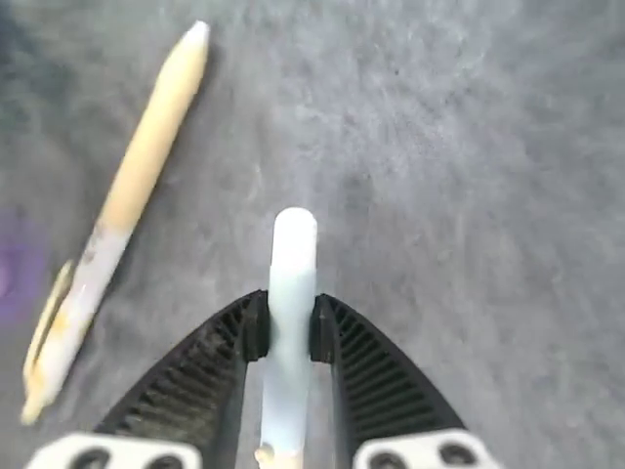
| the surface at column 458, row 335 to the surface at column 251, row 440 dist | 83 millimetres |
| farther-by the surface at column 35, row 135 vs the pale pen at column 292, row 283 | 23 millimetres |
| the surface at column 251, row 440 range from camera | 158 millimetres |
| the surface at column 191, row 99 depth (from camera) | 141 millimetres |
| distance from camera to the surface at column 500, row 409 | 160 millimetres |
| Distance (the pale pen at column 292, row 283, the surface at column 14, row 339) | 105 millimetres |
